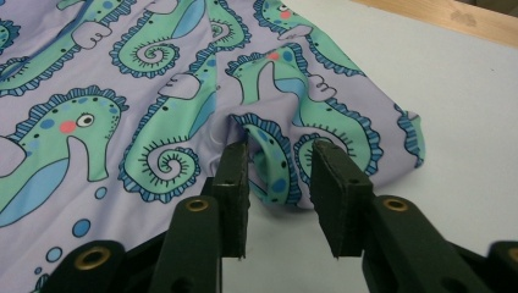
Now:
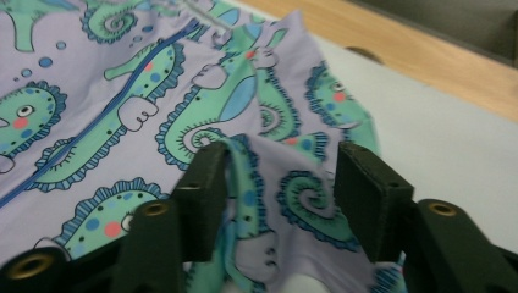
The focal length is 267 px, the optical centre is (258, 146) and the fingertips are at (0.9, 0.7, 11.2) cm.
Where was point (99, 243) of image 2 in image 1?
[55, 139]
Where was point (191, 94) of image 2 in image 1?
[144, 18]
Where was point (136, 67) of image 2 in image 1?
out of view
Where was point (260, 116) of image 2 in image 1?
[211, 30]
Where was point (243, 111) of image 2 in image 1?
[194, 28]
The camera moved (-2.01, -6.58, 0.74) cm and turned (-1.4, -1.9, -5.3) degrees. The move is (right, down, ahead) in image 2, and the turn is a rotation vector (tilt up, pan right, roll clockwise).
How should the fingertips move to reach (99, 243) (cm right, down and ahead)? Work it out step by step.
Same point in image 1: (55, 139)
Lens distortion: small
Without the rotation = (55, 139) rotated by (1.4, 1.9, 5.3) degrees = (70, 115)
Shift in y = 115 - 243 = -128 px
Pixels from centre = 115 - 146 = -31 px
Depth = (focal length * move down - pixels from centre * move ahead) / shift = (267 * (-6.58) - (-31) * 0.74) / (-128) = (-1756.86 - (-22.94)) / (-128) = -1733.92 / (-128) = 13.5 cm
Right of the camera = (x - centre x) * depth / focal length = (99 - 258) * 13.5 / 267 = -8.0 cm
Down from the camera = (y - centre y) * depth / focal length = (243 - 146) * 13.5 / 267 = 4.9 cm
Offset = (right, down, depth) - fingertips = (-8.0, 4.9, 13.5) - (0.9, 0.7, 11.2) = (-8.9, 4.2, 2.3) cm
Is that point where the fingertips would close? no
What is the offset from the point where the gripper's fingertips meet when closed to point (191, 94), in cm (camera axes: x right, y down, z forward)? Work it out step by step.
Same point in image 1: (144, 18)
Lens distortion: small
Without the rotation = (144, 18) rotated by (1.4, 1.9, 5.3) degrees = (165, 2)
Shift in y = 2 - 94 = -92 px
Pixels from centre = 2 - 146 = -144 px
Depth = (focal length * move down - pixels from centre * move ahead) / shift = (267 * (-6.58) - (-144) * 0.74) / (-92) = (-1756.86 - (-106.56)) / (-92) = -1650.3 / (-92) = 17.9 cm
Right of the camera = (x - centre x) * depth / focal length = (191 - 258) * 17.9 / 267 = -4.5 cm
Down from the camera = (y - centre y) * depth / focal length = (94 - 146) * 17.9 / 267 = -3.5 cm
Offset = (right, down, depth) - fingertips = (-4.5, -3.5, 17.9) - (0.9, 0.7, 11.2) = (-5.4, -4.2, 6.7) cm
Is that point where the fingertips would close? no
